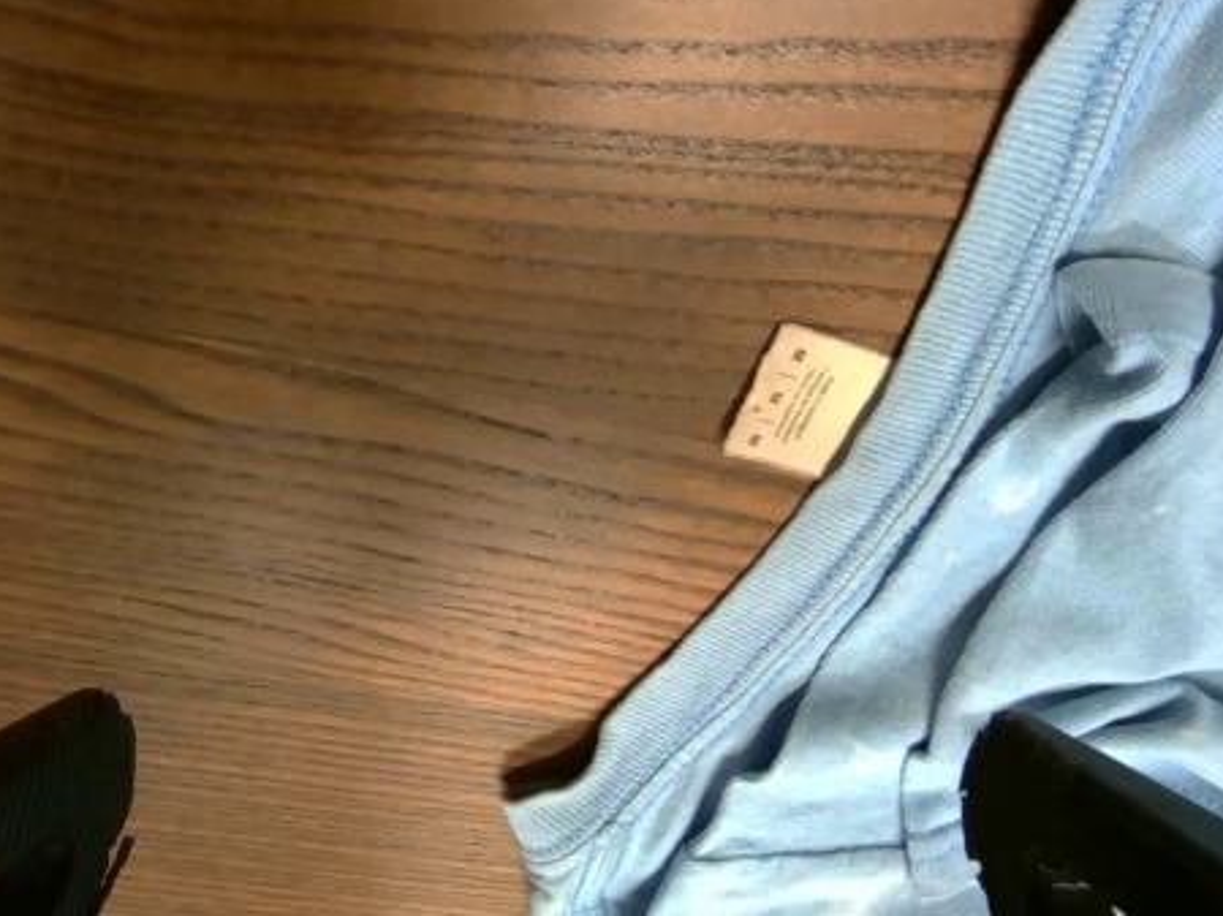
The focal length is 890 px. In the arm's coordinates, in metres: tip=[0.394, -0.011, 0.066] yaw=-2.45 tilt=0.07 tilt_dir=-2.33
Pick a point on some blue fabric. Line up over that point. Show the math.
Blue fabric: at (1104, 544)
Where the gripper would land: (522, 439)
Error right in the image ≈ 0.107 m
Error up in the image ≈ -0.016 m
Image right, in the arm's axes = (cos(yaw), sin(yaw)) = (cos(-2.45), sin(-2.45)) = (-0.770, -0.638)
Image up, in the arm's axes = (-sin(yaw), cos(yaw)) = (0.638, -0.770)
Move = error right × image right + error up × image up = 0.107 × (-0.770, -0.638) + (-0.016) × (0.638, -0.770) = (-0.093, -0.056) m
New position = tip + move = (0.394, -0.011) + (-0.093, -0.056) = (0.301, -0.067) m
Length of the move = √((-0.093)² + (-0.056)²) = 0.109 m
Already lined up (within 0.02 m)? 0.109 ≥ 0.02, so no
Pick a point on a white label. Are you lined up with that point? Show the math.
White label: at (819, 373)
Where the gripper would land: (522, 439)
Error right in the image ≈ 0.053 m
Error up in the image ≈ 0.013 m
Image right, in the arm's axes = (cos(yaw), sin(yaw)) = (cos(-2.45), sin(-2.45)) = (-0.770, -0.638)
Image up, in the arm's axes = (-sin(yaw), cos(yaw)) = (0.638, -0.770)
Move = error right × image right + error up × image up = 0.053 × (-0.770, -0.638) + 0.013 × (0.638, -0.770) = (-0.033, -0.044) m
New position = tip + move = (0.394, -0.011) + (-0.033, -0.044) = (0.361, -0.055) m
Length of the move = √((-0.033)² + (-0.044)²) = 0.055 m
Lined up (within 0.02 m)? 0.055 ≥ 0.02, so no
